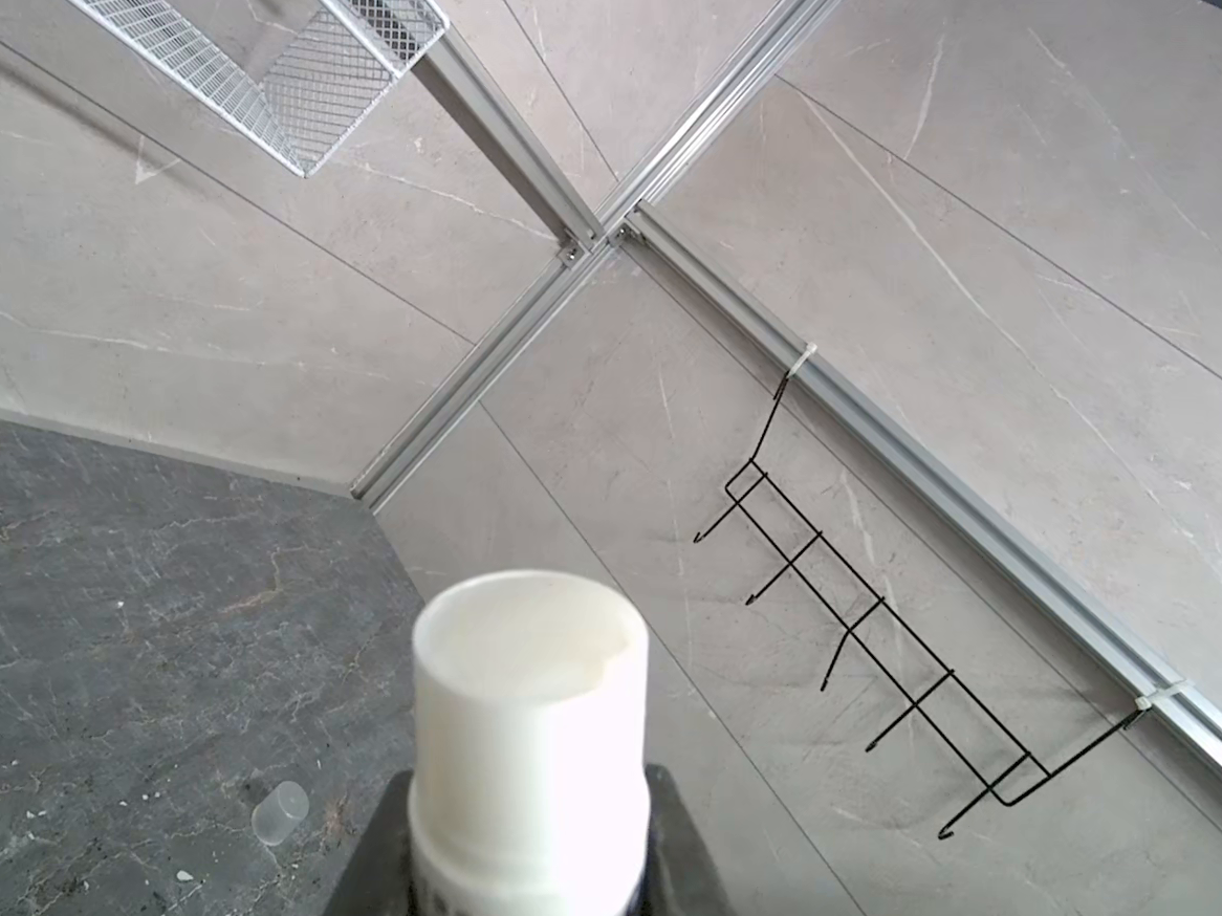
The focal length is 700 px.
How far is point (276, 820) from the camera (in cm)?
45.4
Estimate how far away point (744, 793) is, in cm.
67.3
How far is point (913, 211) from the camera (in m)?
0.720
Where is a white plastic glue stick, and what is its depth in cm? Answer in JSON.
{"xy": [529, 808], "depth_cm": 6.2}
